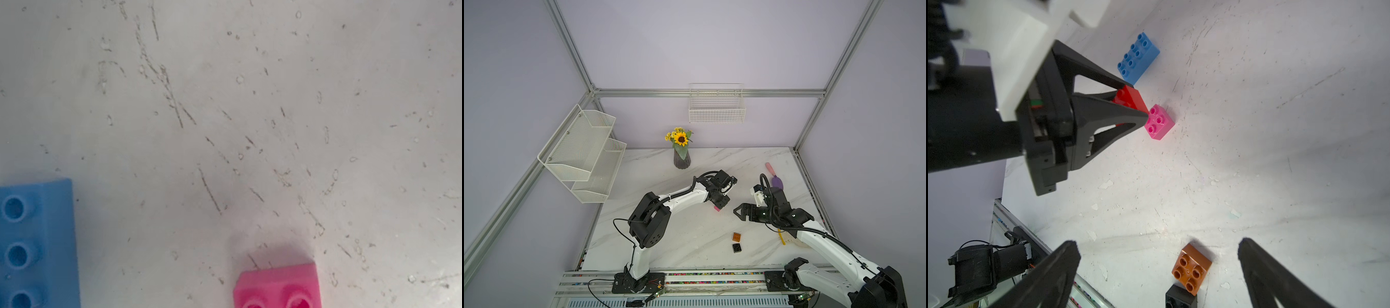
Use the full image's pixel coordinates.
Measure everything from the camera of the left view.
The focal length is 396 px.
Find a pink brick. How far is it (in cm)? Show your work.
Pixel: (278, 299)
Endpoints: (234, 306), (320, 296)
Span in pixels = √((320 − 234)² + (306 − 296)²) = 87 px
Actual span ≈ 3.1 cm
Depth = focal length × actual span / span in pixels = 396 × 3.1 / 87 = 14.1 cm
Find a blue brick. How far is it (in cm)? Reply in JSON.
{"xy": [19, 275], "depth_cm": 14.6}
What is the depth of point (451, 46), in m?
0.159
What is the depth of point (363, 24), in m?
0.160
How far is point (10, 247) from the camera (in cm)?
14.1
